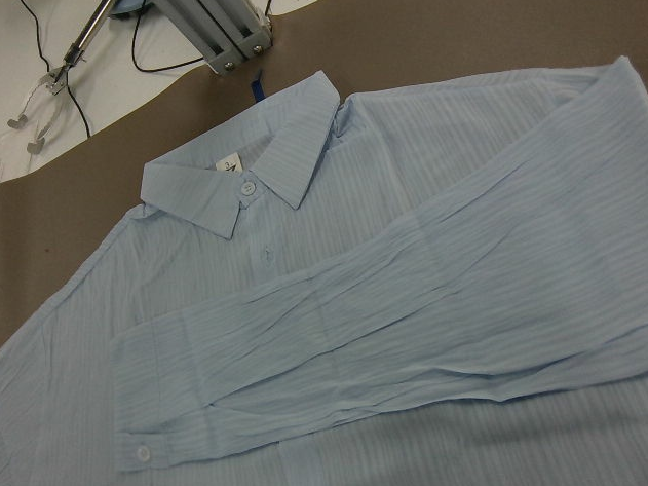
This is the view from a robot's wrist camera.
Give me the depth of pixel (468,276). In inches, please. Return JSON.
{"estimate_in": 12.5}
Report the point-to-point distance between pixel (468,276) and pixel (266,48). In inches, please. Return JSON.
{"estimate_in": 11.7}
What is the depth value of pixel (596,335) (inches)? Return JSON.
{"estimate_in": 10.8}
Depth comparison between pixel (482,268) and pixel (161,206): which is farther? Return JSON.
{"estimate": "pixel (161,206)"}
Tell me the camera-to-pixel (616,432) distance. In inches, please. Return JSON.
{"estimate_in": 10.1}
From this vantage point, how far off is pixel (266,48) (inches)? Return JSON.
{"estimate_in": 18.1}
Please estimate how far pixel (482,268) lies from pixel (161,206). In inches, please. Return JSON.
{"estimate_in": 11.6}
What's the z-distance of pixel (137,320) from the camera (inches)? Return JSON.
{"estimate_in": 16.6}
